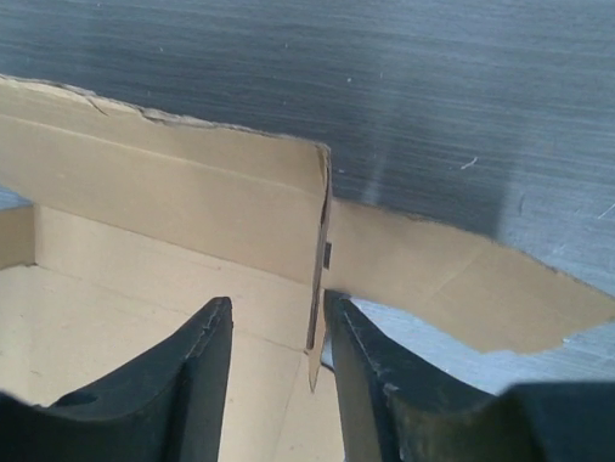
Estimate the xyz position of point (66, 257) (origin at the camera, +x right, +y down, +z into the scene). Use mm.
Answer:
(-221, 24, 425)

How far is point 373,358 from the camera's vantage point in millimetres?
93

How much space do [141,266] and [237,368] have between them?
121 millimetres

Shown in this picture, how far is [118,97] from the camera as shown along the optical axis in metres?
0.397

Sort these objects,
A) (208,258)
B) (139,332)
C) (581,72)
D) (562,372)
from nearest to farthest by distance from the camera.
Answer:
(581,72), (562,372), (208,258), (139,332)

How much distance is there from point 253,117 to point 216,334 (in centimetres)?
27.4

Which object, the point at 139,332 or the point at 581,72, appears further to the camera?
the point at 139,332

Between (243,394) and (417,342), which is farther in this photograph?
(243,394)

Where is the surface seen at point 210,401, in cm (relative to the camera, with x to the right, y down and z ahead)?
(-2.3, 4.0, 10.9)

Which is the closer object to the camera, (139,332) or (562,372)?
(562,372)

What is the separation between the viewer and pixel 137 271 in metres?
0.408

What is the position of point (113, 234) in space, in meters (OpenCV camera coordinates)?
(-0.169, 0.003, 0.408)

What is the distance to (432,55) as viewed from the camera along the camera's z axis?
328mm

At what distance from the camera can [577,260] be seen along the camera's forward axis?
1.060 ft

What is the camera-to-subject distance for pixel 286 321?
15.01 inches

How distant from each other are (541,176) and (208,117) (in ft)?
0.803

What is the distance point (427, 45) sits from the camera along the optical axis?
0.328 meters

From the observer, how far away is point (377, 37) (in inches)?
13.20

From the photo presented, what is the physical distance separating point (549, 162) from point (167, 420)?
0.315 m

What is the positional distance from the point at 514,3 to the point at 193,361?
0.316m

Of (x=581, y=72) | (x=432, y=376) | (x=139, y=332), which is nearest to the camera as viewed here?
(x=432, y=376)

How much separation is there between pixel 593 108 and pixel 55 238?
0.435 meters

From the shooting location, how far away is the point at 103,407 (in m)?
0.065
